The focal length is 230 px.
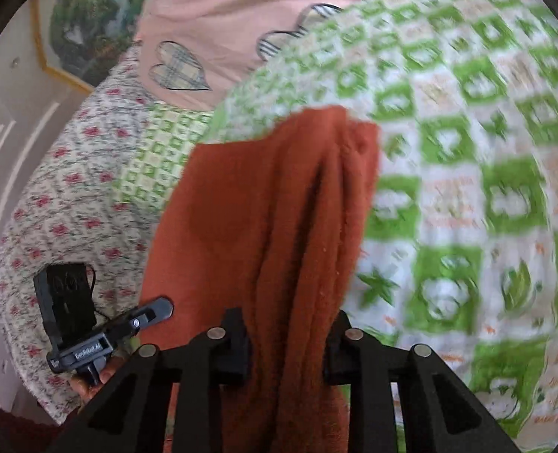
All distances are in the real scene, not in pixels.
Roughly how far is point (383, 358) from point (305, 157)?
0.095 meters

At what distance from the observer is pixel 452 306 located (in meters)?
0.082

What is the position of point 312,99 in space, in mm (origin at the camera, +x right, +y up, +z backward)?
(38, 145, -234)

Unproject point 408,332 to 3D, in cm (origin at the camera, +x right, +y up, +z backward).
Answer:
(6.4, -5.2, -9.2)

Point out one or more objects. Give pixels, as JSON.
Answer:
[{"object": "floral sheet", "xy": [61, 209]}]

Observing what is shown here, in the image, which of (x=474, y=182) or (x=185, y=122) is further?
(x=185, y=122)

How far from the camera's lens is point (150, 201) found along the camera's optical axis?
0.623m

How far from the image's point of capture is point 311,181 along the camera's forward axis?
0.349 ft

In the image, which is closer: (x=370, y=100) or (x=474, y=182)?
(x=474, y=182)

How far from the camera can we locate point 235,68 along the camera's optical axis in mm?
437

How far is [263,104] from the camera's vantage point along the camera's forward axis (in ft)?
1.116

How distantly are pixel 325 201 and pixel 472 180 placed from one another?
90 millimetres

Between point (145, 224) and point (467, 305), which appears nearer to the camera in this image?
point (467, 305)

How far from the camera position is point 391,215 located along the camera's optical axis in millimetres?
125

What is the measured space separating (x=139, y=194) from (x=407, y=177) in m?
0.700

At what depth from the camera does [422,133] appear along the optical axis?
0.129 metres

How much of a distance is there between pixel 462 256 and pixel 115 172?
31.30 inches

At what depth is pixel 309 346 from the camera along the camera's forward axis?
0.257 ft
